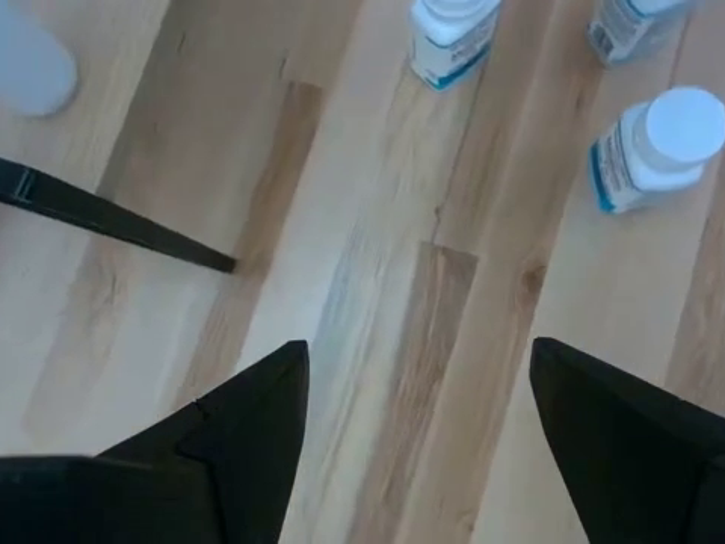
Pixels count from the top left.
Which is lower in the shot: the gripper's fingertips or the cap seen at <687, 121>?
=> the gripper's fingertips
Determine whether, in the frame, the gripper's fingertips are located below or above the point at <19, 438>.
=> above
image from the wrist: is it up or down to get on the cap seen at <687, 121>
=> up
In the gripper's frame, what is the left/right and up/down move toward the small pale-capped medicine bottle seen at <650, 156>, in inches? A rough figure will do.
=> 5 in to the right, then 1 in up
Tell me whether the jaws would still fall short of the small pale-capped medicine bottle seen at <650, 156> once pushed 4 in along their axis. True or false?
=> true
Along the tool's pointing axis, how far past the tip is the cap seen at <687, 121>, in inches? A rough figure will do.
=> 6 in
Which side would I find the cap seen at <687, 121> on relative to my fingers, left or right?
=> right
